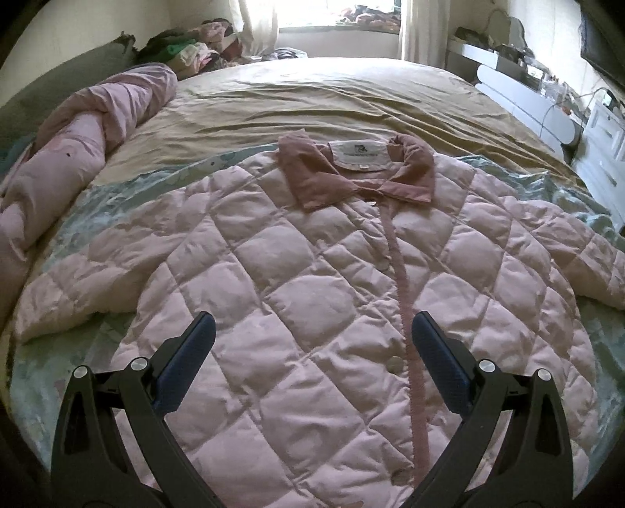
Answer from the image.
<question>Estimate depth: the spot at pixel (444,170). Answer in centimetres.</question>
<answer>In this image, the depth of the spot at pixel (444,170) is roughly 30.8 cm.</answer>
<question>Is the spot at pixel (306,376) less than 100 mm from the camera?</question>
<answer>No</answer>
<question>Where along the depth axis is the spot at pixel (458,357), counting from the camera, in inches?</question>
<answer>The z-distance from the camera to the spot at pixel (458,357) is 2.8 in.</answer>
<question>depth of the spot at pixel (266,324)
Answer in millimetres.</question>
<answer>The spot at pixel (266,324) has a depth from the camera of 200 mm.</answer>
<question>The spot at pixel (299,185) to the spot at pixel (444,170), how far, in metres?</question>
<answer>The real-world distance between the spot at pixel (299,185) and the spot at pixel (444,170) is approximately 0.219 m.</answer>
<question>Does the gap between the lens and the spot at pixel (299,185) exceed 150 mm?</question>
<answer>Yes</answer>
